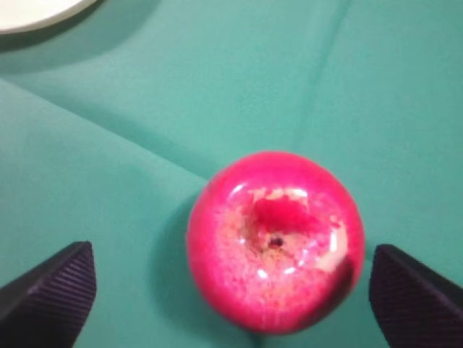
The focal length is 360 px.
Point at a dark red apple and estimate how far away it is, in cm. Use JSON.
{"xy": [275, 238], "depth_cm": 14.1}
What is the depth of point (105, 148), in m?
0.21
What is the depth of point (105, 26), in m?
0.21
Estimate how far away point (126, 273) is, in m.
0.20
